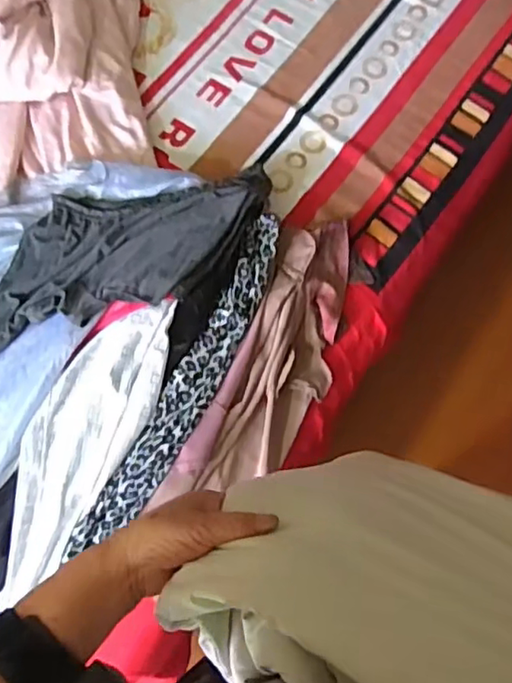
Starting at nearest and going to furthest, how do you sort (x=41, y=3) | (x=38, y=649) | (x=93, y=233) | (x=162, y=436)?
1. (x=38, y=649)
2. (x=162, y=436)
3. (x=93, y=233)
4. (x=41, y=3)

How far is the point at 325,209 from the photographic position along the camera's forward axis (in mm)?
1089

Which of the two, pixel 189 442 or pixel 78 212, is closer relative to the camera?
pixel 189 442

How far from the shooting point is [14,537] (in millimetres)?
852

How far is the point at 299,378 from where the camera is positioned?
0.965 meters

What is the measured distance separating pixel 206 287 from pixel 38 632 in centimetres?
63.5

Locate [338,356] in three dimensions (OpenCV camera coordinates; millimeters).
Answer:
(136, 27, 979)

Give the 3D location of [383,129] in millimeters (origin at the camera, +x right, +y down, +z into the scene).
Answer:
(239, -388, 1144)

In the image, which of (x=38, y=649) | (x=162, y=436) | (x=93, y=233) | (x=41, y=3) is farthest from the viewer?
(x=41, y=3)

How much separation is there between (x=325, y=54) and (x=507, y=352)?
2.521 ft

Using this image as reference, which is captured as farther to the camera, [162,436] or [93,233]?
[93,233]

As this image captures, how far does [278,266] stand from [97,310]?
298mm

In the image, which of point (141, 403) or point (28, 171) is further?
point (28, 171)

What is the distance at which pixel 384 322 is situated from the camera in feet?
3.394

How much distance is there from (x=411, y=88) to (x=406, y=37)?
0.121 meters

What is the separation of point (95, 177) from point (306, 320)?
1.436ft

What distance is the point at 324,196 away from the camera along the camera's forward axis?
1101 millimetres

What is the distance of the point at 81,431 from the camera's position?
0.901 m

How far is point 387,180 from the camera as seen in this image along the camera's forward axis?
3.609 feet

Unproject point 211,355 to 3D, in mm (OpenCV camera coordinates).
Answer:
(-68, 24, 933)

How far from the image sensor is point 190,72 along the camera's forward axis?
1212 mm

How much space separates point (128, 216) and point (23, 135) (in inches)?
11.33

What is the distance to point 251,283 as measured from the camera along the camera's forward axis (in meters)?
0.976
